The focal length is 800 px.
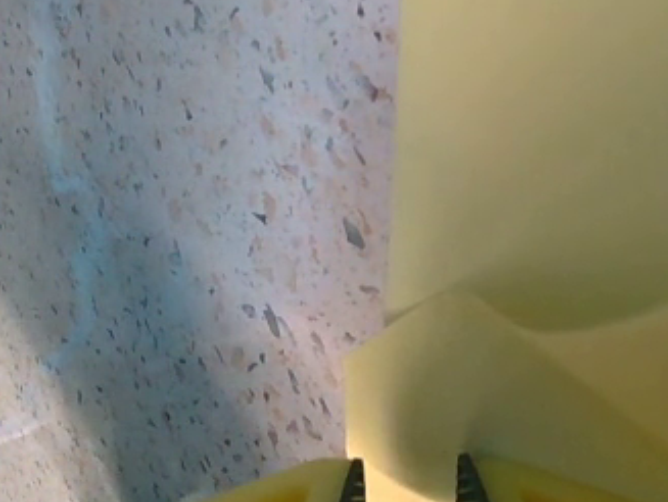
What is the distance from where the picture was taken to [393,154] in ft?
0.297

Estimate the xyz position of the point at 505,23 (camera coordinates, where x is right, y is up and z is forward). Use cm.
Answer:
(1.6, 2.1, 7.2)

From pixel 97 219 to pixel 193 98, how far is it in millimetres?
51

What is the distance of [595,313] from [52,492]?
8.26 inches

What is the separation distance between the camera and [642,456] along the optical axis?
0.073 meters

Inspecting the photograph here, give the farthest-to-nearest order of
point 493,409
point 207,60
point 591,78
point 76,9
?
1. point 76,9
2. point 207,60
3. point 493,409
4. point 591,78

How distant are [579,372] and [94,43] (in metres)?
0.103

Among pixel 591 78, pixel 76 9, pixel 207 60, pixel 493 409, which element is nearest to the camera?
pixel 591 78

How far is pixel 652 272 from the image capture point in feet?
0.219

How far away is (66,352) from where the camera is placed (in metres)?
0.199

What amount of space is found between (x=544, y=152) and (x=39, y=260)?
151mm

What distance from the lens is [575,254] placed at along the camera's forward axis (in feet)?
0.238

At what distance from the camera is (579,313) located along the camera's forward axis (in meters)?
0.074

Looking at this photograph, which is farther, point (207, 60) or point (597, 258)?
point (207, 60)

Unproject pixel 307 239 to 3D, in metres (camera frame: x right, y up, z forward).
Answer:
(-0.003, 0.002, 0.108)

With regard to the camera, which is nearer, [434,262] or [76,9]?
[434,262]

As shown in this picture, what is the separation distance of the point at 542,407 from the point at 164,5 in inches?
3.16

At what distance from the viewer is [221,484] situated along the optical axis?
15.2 centimetres

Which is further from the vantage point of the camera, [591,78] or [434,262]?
[434,262]

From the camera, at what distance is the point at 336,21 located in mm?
91

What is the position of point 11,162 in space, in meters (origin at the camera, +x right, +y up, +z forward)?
(-0.075, 0.021, 0.191)

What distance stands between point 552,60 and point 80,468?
184mm

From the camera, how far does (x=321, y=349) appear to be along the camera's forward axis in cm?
11.3
